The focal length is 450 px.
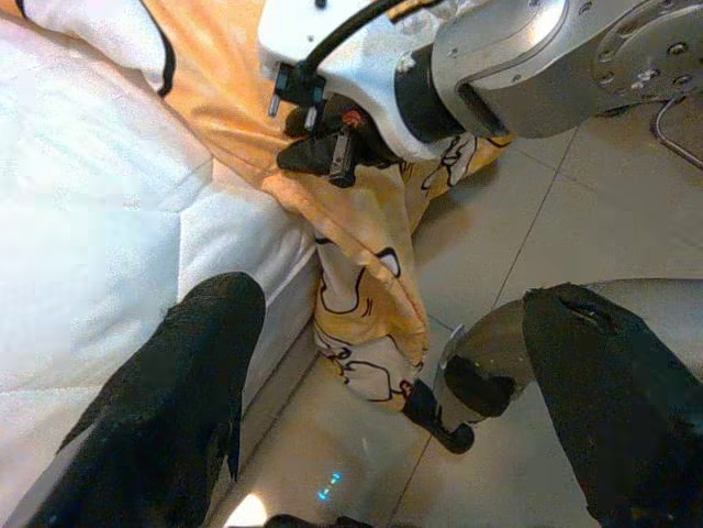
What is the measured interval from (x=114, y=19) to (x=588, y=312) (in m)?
0.318

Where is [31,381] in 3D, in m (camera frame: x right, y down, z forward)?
(-0.167, 0.061, 0.228)

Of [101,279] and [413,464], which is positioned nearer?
[101,279]

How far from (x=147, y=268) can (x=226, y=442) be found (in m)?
0.215

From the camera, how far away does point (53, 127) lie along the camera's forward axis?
0.274 metres

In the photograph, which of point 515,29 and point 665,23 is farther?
point 515,29

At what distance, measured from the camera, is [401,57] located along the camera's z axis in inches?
8.36

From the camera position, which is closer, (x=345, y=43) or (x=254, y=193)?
(x=345, y=43)

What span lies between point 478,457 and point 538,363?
80.8 cm

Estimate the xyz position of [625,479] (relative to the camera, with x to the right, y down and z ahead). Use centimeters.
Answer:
(4.1, 3.3, 6.6)

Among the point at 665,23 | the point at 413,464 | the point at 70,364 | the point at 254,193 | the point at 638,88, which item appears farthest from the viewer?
the point at 413,464

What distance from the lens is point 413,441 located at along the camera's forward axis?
0.802 metres

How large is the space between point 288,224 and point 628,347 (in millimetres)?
300

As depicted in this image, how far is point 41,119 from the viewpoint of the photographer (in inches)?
10.79

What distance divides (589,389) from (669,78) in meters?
0.140

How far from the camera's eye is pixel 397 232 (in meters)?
0.374

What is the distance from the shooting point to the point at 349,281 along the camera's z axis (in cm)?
43.1

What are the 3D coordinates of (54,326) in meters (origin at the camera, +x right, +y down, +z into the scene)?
(-0.161, 0.034, 0.237)

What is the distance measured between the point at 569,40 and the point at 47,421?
11.70 inches

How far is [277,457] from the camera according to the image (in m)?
0.751

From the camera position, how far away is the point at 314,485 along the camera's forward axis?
2.442 ft

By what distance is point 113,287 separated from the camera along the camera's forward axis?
10.04 inches

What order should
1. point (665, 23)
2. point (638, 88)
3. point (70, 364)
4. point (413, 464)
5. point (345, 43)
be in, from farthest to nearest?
point (413, 464), point (70, 364), point (345, 43), point (638, 88), point (665, 23)
